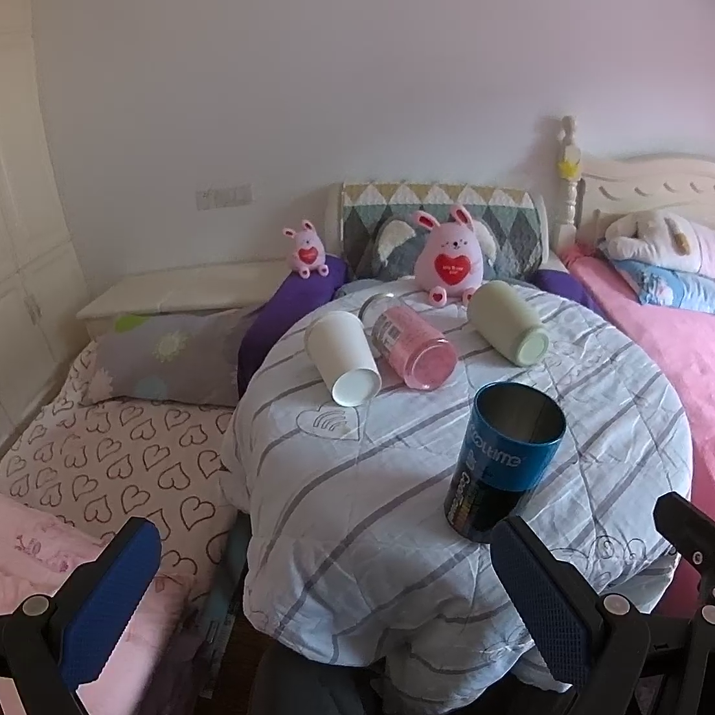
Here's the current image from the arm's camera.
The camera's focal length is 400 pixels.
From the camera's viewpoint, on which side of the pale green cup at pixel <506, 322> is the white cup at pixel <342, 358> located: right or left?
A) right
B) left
B) left
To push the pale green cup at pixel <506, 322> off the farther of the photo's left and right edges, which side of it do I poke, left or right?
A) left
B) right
B) right
